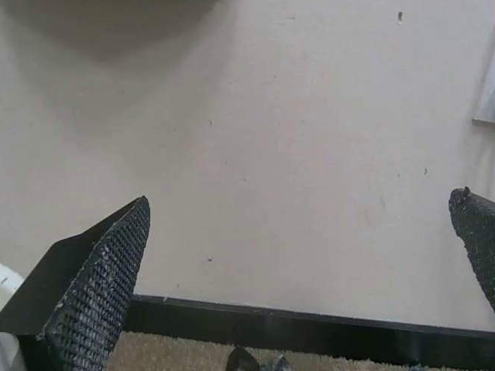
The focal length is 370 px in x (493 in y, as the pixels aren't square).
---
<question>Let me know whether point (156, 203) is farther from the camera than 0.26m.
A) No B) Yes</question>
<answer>B) Yes</answer>
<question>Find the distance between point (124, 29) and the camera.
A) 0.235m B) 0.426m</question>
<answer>B) 0.426m</answer>
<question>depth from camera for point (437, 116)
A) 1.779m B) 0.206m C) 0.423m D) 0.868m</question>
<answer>C) 0.423m</answer>
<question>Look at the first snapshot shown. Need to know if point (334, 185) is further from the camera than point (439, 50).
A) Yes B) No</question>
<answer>A) Yes</answer>
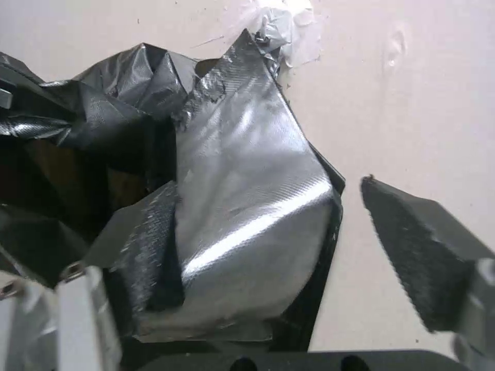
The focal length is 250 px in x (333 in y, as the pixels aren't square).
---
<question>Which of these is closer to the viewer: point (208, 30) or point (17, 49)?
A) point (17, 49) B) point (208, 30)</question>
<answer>B) point (208, 30)</answer>
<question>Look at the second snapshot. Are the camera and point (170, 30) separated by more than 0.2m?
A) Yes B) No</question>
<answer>A) Yes</answer>
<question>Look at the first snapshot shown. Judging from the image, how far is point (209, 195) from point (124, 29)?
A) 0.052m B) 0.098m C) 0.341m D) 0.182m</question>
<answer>D) 0.182m</answer>
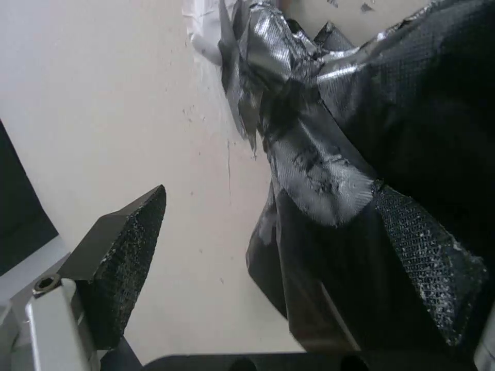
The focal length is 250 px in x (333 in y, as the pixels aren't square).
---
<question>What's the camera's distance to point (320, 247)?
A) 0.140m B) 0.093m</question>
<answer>A) 0.140m</answer>
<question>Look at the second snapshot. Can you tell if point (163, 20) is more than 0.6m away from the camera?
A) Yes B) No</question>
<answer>B) No</answer>
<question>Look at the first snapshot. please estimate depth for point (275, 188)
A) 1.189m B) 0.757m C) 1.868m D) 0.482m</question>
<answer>D) 0.482m</answer>
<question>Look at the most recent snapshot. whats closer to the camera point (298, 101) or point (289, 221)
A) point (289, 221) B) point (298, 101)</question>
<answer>B) point (298, 101)</answer>
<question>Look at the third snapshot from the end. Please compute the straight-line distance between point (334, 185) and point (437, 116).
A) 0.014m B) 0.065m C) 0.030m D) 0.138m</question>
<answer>D) 0.138m</answer>
